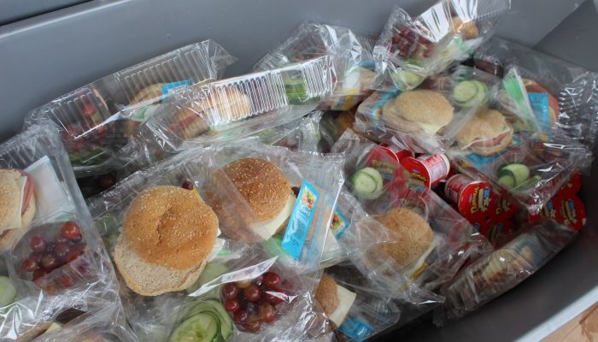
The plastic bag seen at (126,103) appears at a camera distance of 31.4 in.
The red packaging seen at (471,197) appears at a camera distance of 34.3 in.
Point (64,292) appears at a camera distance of 24.1 in.
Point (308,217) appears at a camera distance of 29.5 in.
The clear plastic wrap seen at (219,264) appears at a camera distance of 26.6 in.
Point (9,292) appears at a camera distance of 23.8 in.
